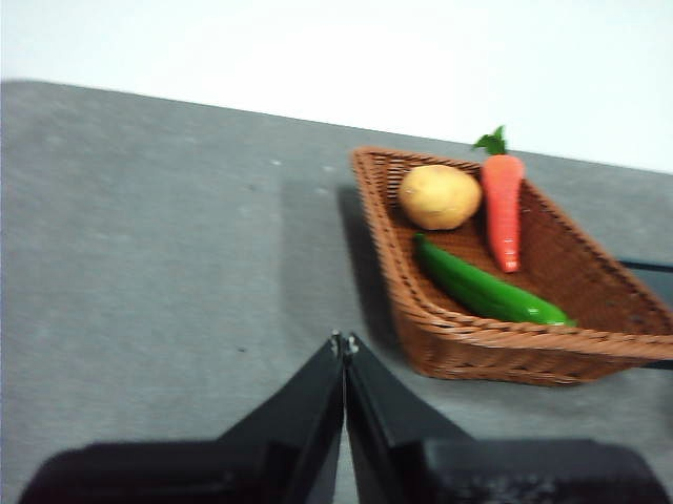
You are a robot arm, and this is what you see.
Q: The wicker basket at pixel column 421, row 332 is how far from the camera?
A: 10.6 inches
